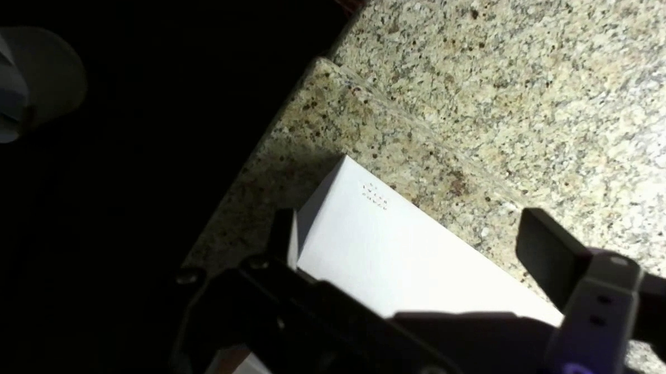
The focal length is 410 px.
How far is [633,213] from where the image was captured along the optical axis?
613mm

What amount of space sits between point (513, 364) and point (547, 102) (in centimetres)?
58.3

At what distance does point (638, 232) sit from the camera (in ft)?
2.041

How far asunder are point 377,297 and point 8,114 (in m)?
1.689

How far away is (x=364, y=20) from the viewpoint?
1.882ft

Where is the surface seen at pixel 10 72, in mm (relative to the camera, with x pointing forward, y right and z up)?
(1393, -1093, 388)

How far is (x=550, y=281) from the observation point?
13.8 centimetres

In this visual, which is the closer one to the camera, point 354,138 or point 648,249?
point 354,138

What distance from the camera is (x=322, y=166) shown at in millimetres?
549

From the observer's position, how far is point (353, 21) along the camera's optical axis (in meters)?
0.580

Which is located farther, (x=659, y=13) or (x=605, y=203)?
(x=605, y=203)

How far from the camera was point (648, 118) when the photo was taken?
560 mm

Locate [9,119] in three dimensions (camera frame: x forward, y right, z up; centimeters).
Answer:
(147.5, -116.4, 24.4)

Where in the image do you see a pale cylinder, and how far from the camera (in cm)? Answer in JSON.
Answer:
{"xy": [54, 81], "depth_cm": 147.2}

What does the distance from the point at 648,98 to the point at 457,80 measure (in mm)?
251

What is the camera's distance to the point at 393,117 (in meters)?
0.508

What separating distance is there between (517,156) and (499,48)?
0.161 m

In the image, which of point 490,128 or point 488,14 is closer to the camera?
point 488,14
